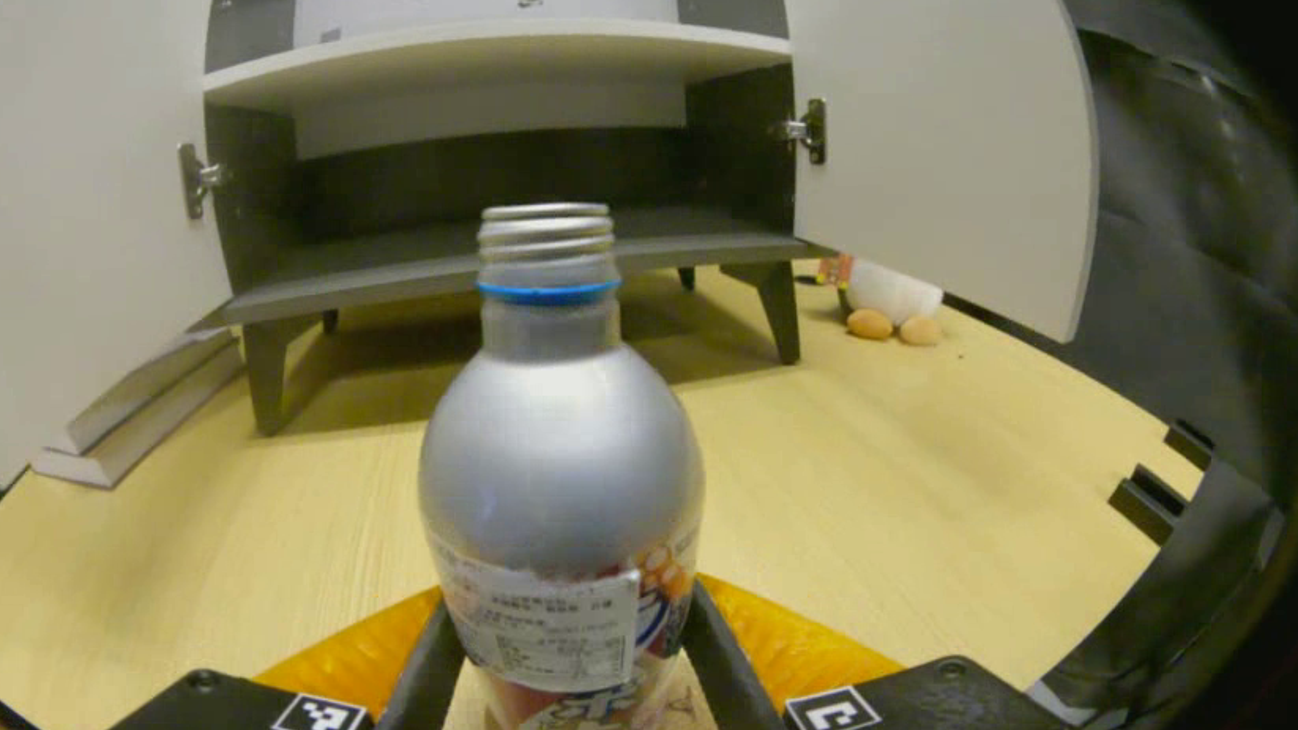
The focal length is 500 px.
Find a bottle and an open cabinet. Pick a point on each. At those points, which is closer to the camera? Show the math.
Bottle: pixel (563, 500), depth ≈ 8.2 cm
Open cabinet: pixel (500, 57), depth ≈ 32.3 cm
Depths: 8.2 < 32.3
Closer to the camera: bottle
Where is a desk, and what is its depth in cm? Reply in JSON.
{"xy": [913, 484], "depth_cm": 26.0}
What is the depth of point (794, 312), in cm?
39.2
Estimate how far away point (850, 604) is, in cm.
19.1
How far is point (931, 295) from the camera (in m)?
0.420
